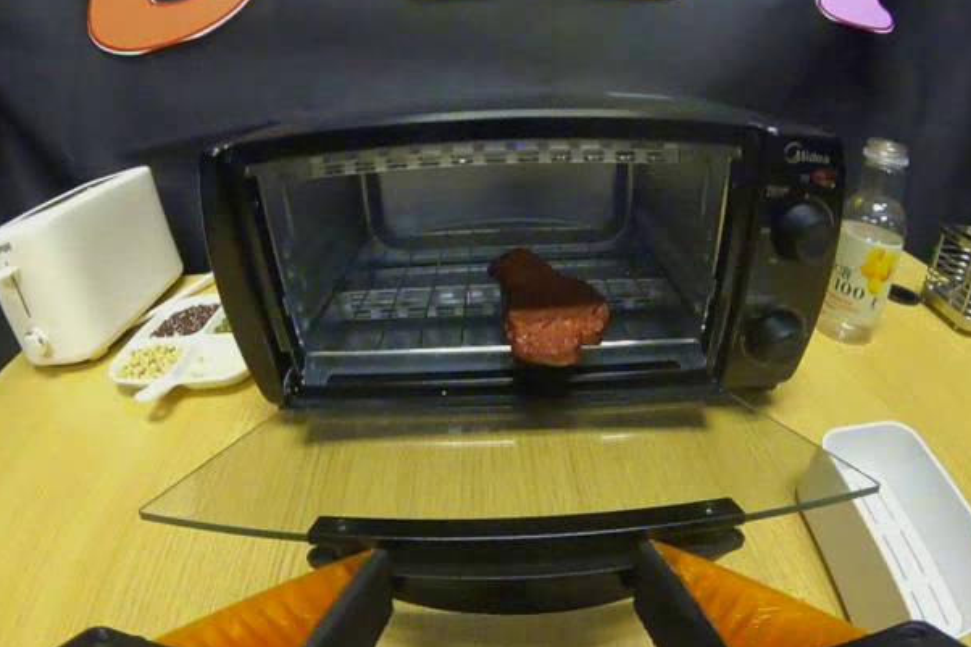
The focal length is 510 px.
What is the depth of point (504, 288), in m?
0.335
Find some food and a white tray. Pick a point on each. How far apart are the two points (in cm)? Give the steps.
Food: pixel (550, 308), depth ≈ 29.9 cm
White tray: pixel (912, 526), depth ≈ 19.9 cm
Offset across the image ≈ 23.4 cm
Depth offset = 29.9 - 19.9 = 10.0 cm
Straight-line distance = sqrt(offset across the image^2 + depth offset^2) = sqrt(23.4^2 + 10.0^2) = 25.4 cm
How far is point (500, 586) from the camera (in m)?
0.136
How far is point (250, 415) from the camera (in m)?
0.324
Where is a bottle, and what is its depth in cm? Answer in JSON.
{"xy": [865, 262], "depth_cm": 33.6}
